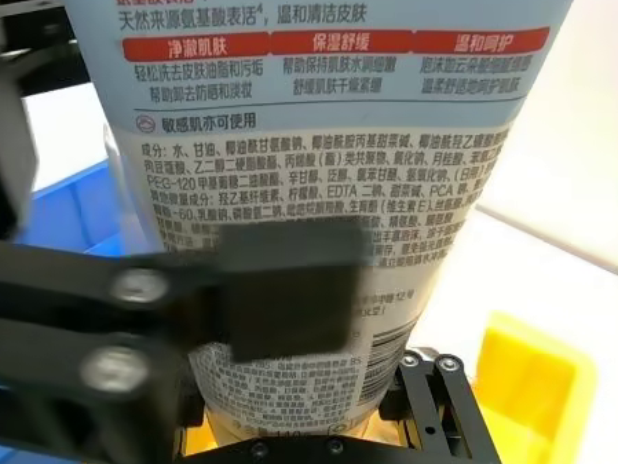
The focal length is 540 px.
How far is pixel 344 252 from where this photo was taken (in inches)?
3.19

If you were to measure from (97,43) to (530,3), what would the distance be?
56 millimetres

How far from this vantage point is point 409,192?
0.289 ft

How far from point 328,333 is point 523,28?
0.052 metres

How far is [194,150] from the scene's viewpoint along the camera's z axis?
0.078m

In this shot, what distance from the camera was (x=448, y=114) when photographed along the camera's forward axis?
0.265ft

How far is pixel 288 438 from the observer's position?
12.2 centimetres

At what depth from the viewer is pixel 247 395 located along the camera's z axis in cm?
12.1

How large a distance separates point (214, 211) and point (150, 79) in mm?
23

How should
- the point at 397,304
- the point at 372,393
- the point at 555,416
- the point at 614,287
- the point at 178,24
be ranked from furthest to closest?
the point at 614,287
the point at 555,416
the point at 372,393
the point at 397,304
the point at 178,24

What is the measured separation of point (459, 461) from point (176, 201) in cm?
8.4

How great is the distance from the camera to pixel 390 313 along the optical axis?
10.7cm

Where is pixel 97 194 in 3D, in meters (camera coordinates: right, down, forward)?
(-0.153, -0.027, 0.379)

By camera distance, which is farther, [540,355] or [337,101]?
[540,355]

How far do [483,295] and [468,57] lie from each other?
366 mm

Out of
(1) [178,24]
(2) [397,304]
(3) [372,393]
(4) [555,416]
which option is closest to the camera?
(1) [178,24]

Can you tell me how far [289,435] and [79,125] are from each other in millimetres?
499

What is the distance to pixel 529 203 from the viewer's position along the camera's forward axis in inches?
18.82

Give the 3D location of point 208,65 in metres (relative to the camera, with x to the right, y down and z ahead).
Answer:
(-0.013, -0.022, 0.070)

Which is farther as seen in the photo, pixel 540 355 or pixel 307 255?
pixel 540 355

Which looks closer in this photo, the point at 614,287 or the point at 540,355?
the point at 540,355

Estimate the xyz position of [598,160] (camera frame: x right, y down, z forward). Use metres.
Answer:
(0.215, -0.053, 0.421)

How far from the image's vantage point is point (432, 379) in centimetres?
15.1
